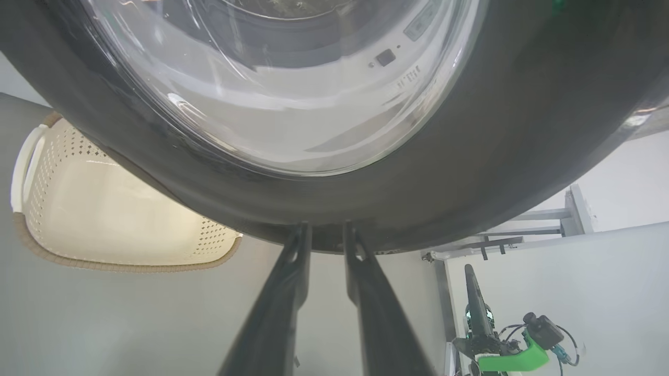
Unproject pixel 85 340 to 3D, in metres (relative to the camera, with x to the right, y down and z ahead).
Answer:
(-0.370, 0.233, 0.350)

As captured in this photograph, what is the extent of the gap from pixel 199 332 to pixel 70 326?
0.633ft

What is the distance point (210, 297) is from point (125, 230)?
20.1 centimetres

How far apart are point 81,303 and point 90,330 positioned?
0.043 meters

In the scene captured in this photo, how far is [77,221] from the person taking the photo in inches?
15.61

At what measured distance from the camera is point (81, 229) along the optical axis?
39.7 cm

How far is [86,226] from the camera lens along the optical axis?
1.325 ft

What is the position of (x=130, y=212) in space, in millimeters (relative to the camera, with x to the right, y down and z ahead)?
(-379, 56, 458)

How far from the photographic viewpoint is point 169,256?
1.569ft

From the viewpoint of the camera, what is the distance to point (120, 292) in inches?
15.86

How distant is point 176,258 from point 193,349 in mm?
167

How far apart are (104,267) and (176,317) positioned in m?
0.149

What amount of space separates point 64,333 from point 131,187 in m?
0.246

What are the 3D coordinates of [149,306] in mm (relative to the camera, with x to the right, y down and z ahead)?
(-320, 214, 424)

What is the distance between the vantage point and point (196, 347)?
449mm

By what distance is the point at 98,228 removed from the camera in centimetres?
41.5

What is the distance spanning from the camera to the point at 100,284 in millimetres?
386

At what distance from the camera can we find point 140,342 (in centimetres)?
39.6
